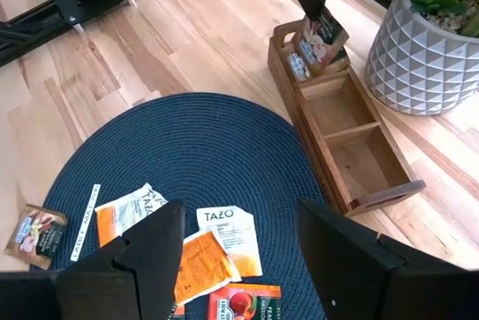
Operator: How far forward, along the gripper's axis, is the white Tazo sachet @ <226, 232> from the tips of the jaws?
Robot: 18.2 cm
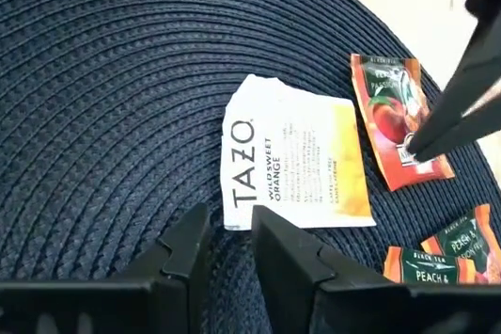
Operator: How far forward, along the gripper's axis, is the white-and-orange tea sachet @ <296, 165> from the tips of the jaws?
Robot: 2.5 cm
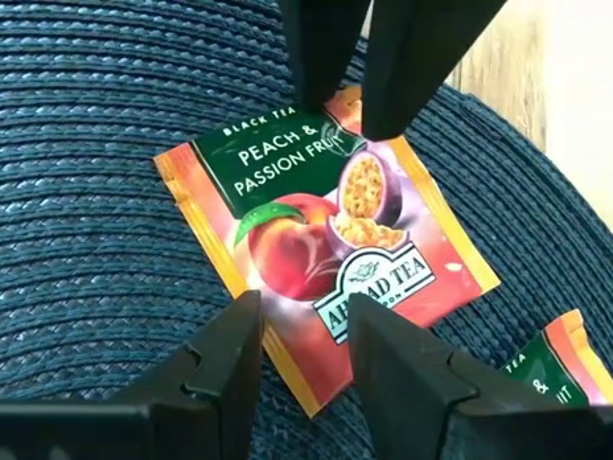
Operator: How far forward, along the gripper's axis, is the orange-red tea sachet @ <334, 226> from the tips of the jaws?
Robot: 0.7 cm
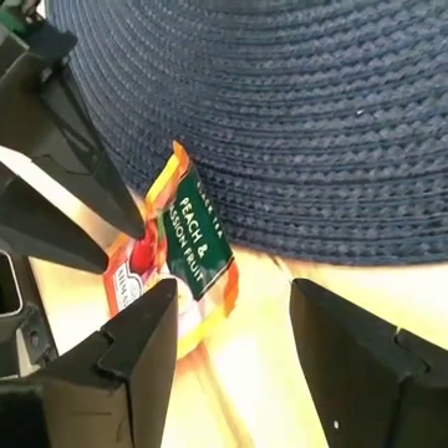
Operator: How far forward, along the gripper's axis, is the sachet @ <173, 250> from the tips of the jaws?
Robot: 3.8 cm
